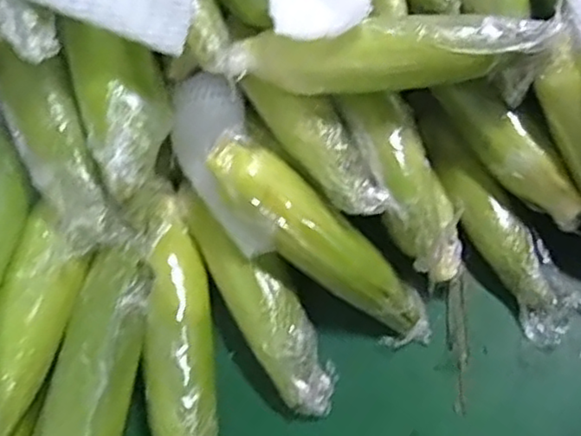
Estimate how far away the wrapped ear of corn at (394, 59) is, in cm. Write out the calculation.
Edges: (226, 64), (545, 44)
True size ≈ 23.9 cm
Apparent size = √((545 - 226)² + (64 - 44)²) = 320 px
Focal length ≈ 650 px
Depth = focal length · true size / apparent size = 650 · 23.9 / 320 = 48.5 cm
